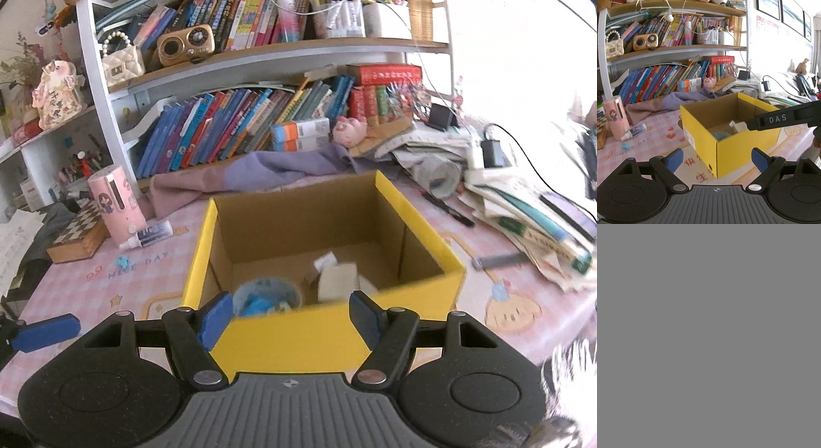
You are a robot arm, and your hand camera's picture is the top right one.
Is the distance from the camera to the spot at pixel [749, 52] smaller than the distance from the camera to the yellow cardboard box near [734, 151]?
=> No.
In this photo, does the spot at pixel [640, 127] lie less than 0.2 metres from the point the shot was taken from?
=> No.
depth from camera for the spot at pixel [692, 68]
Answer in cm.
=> 79.1 centimetres.
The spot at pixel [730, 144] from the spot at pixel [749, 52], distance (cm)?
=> Just about 83.9 centimetres.
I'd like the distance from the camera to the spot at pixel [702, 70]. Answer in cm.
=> 83.7 centimetres.
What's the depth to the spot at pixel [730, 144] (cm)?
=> Roughly 24.4 centimetres.
